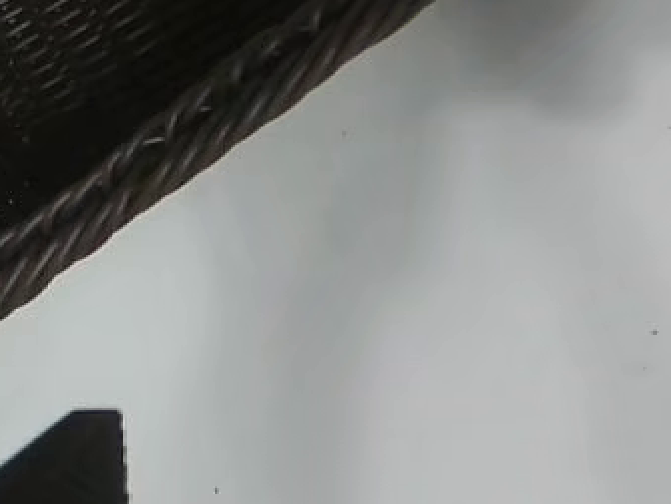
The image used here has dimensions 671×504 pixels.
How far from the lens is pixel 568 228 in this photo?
11.50 inches

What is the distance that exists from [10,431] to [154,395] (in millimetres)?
68

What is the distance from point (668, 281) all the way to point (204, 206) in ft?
0.49

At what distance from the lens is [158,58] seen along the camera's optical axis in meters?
0.33

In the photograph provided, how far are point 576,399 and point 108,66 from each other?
18.1 cm

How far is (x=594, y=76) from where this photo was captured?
28.6 cm

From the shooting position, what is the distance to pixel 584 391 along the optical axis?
0.30m

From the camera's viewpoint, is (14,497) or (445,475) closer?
(14,497)

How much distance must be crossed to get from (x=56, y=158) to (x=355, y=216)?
10.4 cm

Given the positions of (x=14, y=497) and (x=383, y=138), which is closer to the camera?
(x=14, y=497)

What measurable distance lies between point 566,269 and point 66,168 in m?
0.17

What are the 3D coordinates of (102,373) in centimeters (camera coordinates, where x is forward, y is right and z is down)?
(36.5, -8.1, 4.2)

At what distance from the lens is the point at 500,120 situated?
298mm

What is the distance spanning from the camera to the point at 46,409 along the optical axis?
38.0 centimetres

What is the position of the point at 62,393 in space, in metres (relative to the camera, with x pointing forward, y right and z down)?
(0.375, -0.097, 0.050)

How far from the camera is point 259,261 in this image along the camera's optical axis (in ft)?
1.10

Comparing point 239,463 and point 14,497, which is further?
point 239,463

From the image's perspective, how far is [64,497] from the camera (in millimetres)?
103

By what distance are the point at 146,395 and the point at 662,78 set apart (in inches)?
7.86

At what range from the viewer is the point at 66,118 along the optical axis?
1.121 ft

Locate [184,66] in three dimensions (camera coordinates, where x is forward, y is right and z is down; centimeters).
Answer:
(32.4, -4.8, -5.9)
